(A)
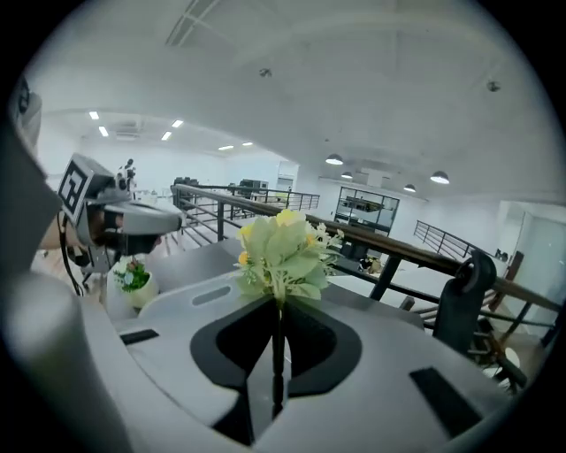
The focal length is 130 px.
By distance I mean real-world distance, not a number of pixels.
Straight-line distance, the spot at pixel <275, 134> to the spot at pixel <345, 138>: 2.16 m.
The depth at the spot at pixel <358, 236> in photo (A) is 0.60 m.
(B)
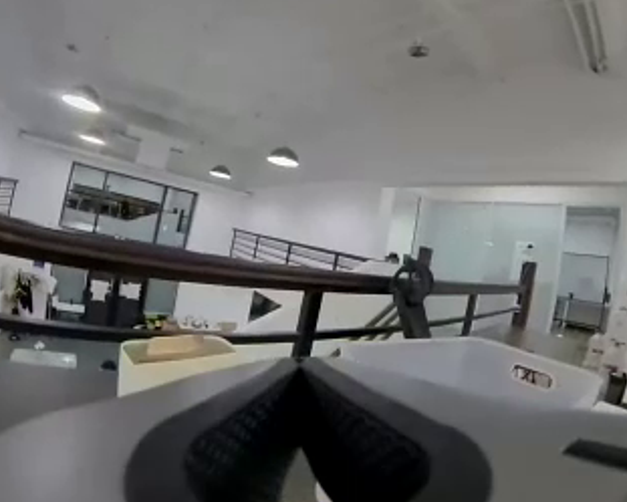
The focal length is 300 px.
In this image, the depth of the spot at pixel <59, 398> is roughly 0.39 m.
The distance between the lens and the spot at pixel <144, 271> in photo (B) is 0.65 m.
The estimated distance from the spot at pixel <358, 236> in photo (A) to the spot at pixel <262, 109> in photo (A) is 3.02 m.
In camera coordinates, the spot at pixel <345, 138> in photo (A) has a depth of 3.41 m.
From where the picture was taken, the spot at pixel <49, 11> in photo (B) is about 1.99 m away.
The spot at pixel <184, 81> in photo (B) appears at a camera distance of 3.78 m.
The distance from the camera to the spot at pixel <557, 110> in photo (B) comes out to 3.04 m.
